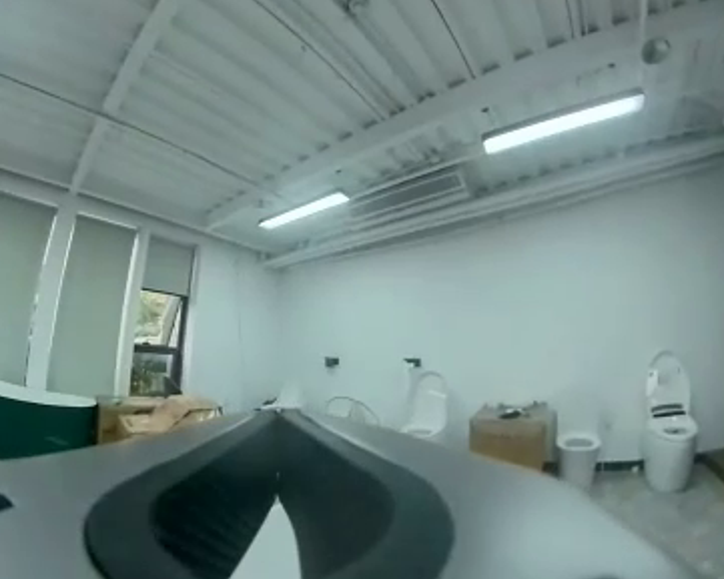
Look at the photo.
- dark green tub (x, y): (41, 411)
